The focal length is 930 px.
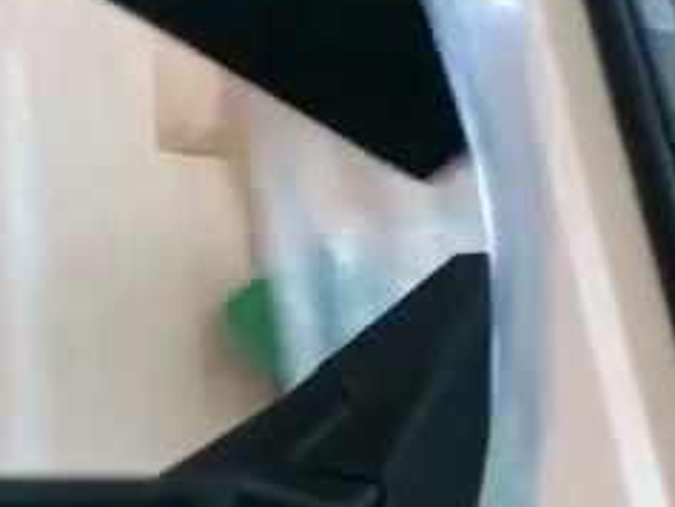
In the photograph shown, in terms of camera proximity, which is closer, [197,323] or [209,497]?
[209,497]

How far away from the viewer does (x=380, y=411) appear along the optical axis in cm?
7.0

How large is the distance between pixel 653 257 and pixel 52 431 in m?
0.27

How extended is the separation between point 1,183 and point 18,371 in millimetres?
55

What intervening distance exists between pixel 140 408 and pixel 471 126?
191mm

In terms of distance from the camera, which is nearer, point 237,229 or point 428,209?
point 237,229

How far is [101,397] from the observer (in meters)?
0.28

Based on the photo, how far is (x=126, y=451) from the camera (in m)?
0.28

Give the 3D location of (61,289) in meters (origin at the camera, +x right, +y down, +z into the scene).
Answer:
(-0.076, 0.009, 0.286)

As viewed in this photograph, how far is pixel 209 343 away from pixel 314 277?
45mm

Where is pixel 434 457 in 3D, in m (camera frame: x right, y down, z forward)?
(0.008, 0.015, 0.073)

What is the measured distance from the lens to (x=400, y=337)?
82 millimetres

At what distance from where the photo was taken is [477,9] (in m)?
0.11

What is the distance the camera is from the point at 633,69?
0.44 m

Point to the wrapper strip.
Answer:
(502, 212)

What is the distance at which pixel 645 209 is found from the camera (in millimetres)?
427

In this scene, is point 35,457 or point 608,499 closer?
point 35,457

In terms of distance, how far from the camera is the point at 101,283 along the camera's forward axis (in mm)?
292
